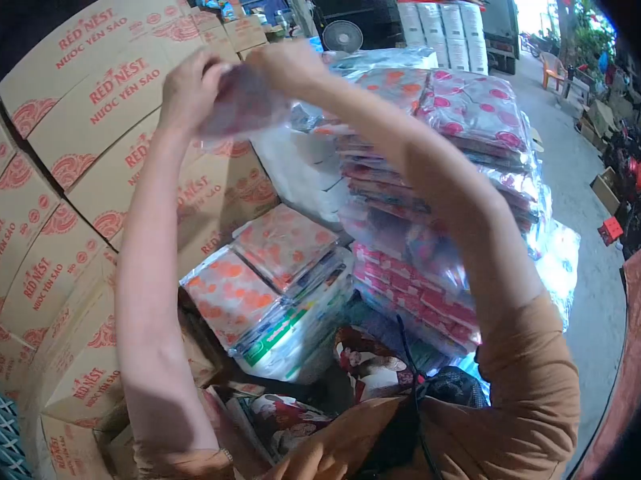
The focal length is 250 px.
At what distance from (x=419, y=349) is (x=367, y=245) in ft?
1.120

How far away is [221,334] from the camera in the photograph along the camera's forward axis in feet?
1.906

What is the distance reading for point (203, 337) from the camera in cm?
77.8

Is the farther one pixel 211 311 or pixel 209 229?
pixel 209 229

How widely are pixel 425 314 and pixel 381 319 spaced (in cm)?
20.8

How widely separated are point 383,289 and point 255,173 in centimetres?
58.3

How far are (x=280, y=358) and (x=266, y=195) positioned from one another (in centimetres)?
58.7

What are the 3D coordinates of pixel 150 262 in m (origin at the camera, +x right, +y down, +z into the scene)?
(-0.146, 0.020, 0.175)

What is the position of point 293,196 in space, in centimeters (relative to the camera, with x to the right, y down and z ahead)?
(-9.0, -14.7, 81.9)

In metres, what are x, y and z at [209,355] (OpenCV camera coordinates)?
(-0.372, 0.400, 0.716)

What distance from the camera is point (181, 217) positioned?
721 millimetres

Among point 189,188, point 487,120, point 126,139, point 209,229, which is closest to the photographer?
point 487,120

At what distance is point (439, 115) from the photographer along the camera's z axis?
1.102ft

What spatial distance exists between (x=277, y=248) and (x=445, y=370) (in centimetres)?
53.4

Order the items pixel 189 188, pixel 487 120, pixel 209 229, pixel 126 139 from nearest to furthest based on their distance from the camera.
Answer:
pixel 487 120, pixel 126 139, pixel 189 188, pixel 209 229

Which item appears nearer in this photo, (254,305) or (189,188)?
(254,305)

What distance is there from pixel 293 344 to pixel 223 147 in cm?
66.1

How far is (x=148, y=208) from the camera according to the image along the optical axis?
178 millimetres

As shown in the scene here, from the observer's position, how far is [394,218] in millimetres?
484

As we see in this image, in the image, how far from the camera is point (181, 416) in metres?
0.138

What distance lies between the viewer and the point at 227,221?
855 mm

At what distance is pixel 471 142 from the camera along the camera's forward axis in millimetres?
307

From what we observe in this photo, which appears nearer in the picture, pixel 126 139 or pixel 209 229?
pixel 126 139
